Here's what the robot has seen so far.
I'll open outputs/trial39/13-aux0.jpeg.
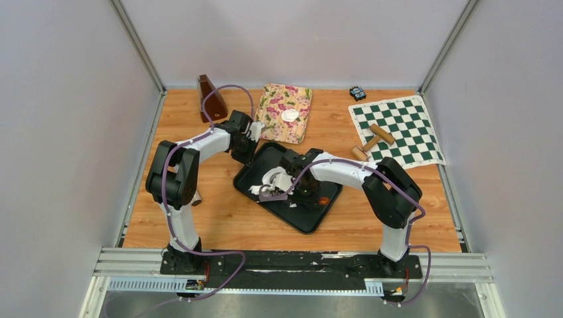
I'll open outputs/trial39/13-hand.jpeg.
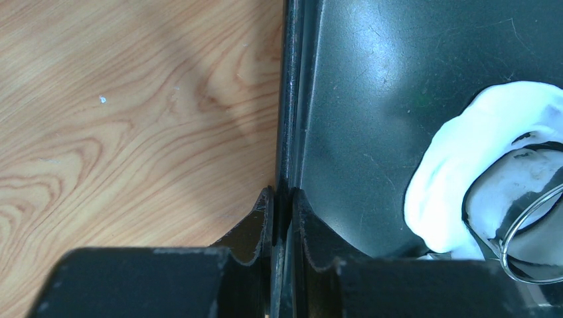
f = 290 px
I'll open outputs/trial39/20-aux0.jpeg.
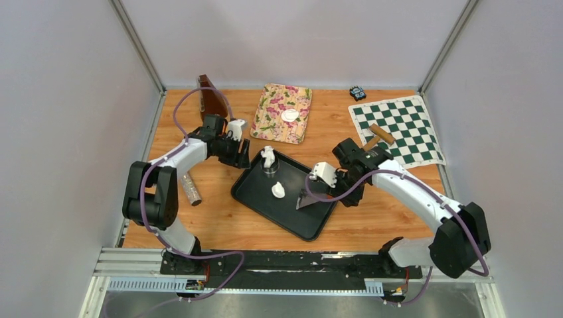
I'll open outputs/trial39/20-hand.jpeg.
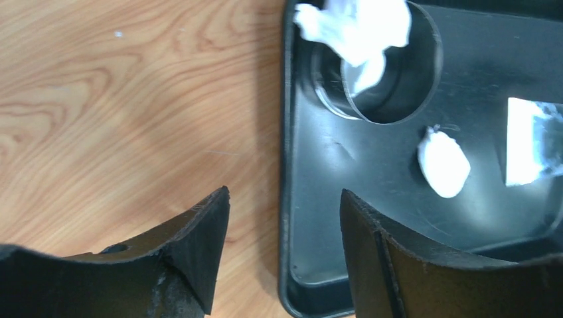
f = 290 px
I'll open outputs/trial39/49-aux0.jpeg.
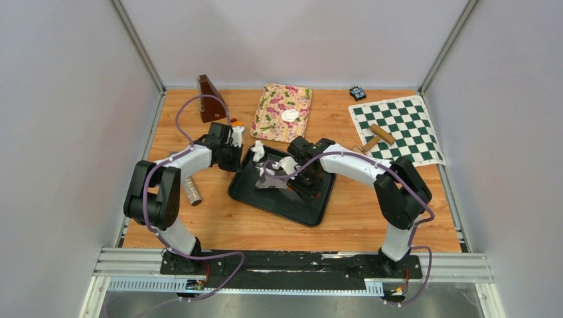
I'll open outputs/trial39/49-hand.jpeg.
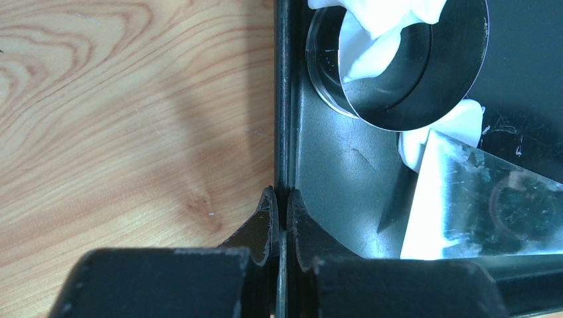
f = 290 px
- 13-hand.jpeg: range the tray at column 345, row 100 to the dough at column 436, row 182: 2.7 inches
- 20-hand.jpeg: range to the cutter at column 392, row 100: 7.7 inches
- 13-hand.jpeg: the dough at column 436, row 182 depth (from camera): 6.0 inches
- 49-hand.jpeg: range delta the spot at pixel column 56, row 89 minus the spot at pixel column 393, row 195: -1.8 inches
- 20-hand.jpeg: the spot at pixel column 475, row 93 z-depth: 9.2 inches
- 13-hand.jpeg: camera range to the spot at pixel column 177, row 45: 4.6 inches
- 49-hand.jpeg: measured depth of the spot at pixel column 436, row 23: 5.1 inches
